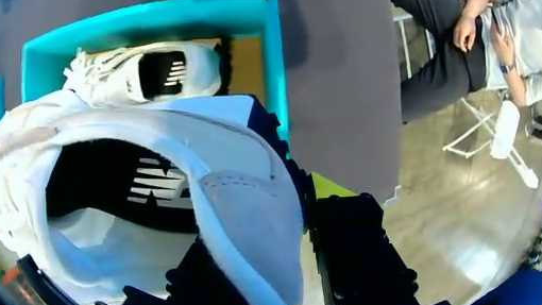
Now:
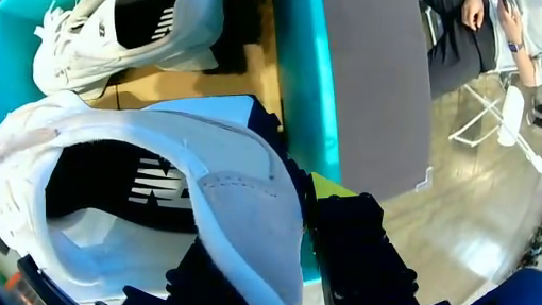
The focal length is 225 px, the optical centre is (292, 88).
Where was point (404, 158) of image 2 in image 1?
[373, 178]
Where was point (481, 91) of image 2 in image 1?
[478, 104]
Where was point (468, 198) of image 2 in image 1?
[462, 206]
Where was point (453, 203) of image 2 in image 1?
[446, 212]
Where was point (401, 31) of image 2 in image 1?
[375, 71]
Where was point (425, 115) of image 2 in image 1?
[395, 142]
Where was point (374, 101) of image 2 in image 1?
[346, 132]
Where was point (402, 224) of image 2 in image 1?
[393, 230]
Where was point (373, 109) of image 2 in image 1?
[345, 138]
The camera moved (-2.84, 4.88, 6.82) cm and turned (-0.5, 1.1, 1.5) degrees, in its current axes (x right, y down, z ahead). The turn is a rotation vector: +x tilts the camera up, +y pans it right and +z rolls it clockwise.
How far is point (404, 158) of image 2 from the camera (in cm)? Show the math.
Match in image 1: (373, 178)
Lens distortion: too large to triangulate
Depth ≈ 30.8 cm
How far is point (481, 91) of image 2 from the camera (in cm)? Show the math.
Match in image 1: (478, 104)
Lens distortion: too large to triangulate
Depth ≈ 138.9 cm
